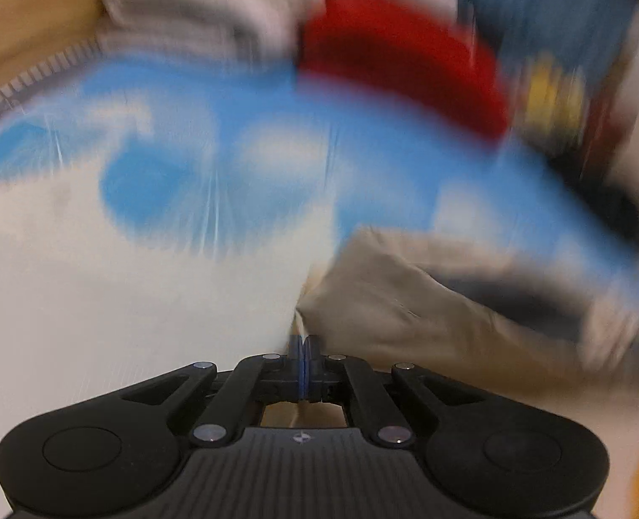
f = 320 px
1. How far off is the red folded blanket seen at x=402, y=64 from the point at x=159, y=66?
0.592 m
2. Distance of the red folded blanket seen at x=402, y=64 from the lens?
0.625 m
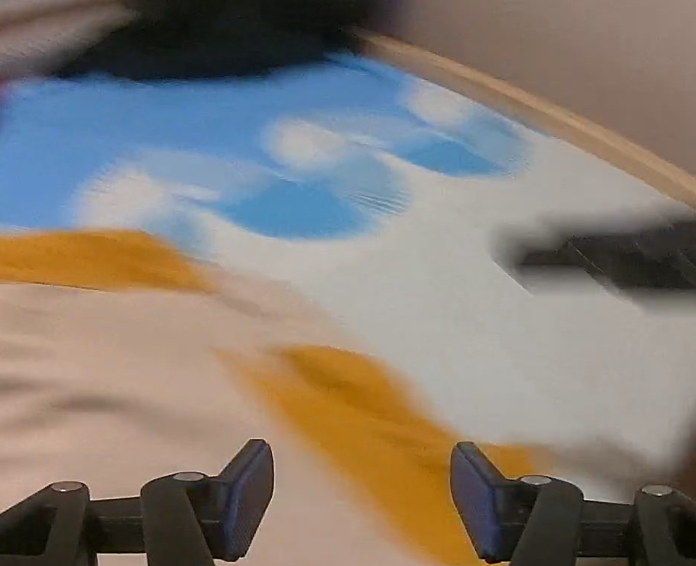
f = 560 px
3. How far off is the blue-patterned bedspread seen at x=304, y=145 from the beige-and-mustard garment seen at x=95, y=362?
0.568 m
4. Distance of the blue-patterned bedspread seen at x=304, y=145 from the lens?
0.854 m
